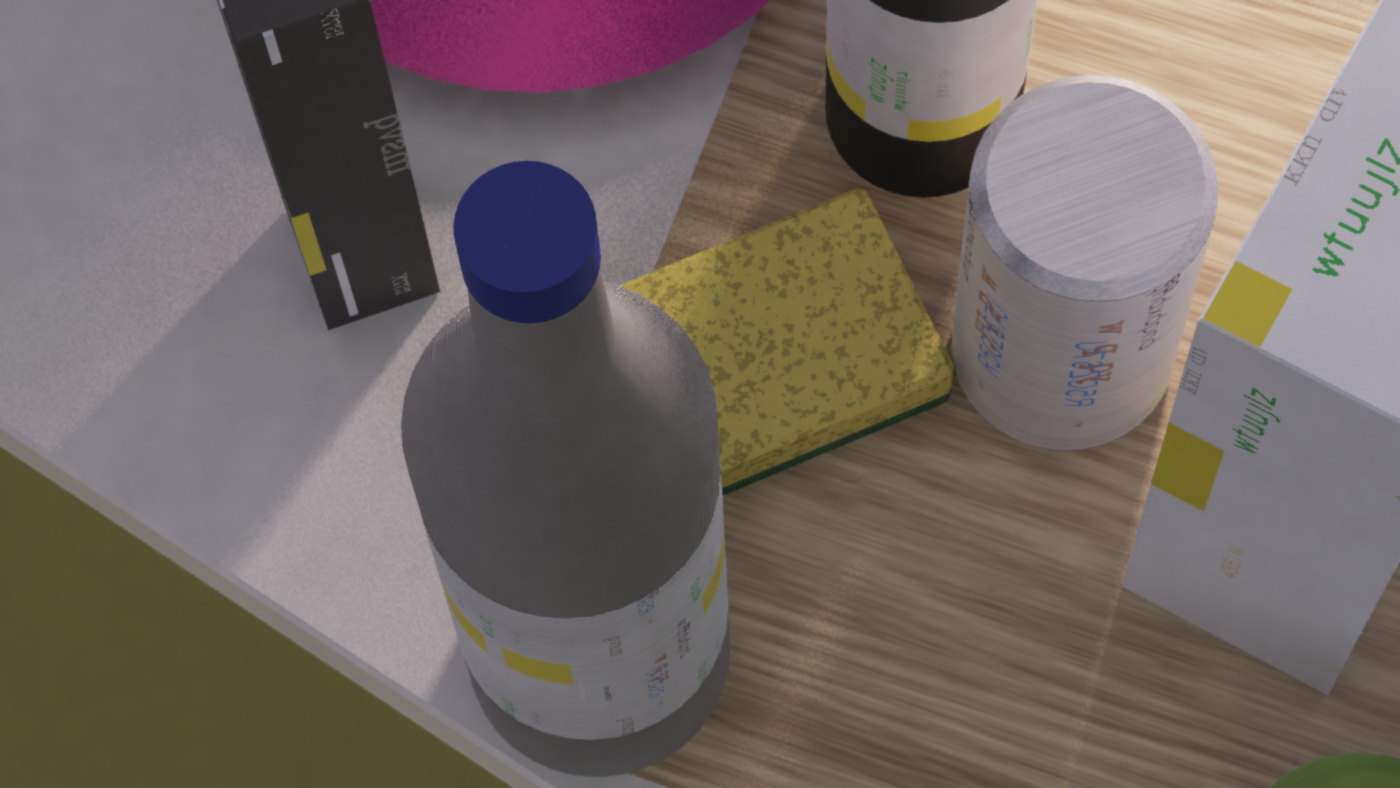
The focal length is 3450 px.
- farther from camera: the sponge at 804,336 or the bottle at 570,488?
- the sponge
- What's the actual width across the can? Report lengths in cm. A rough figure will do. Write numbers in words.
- six centimetres
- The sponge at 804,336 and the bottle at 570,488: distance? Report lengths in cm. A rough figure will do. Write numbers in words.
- twenty-three centimetres
